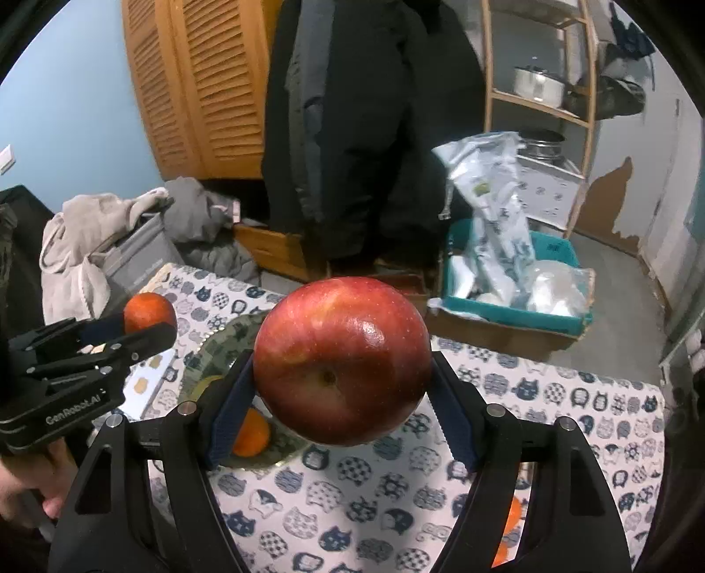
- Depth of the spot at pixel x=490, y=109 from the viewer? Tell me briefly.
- The camera is 491 millimetres from the spot at pixel x=490, y=109.
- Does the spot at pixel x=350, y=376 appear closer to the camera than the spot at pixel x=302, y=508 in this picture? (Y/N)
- Y
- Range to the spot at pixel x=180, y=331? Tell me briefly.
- Estimated at 468 millimetres.
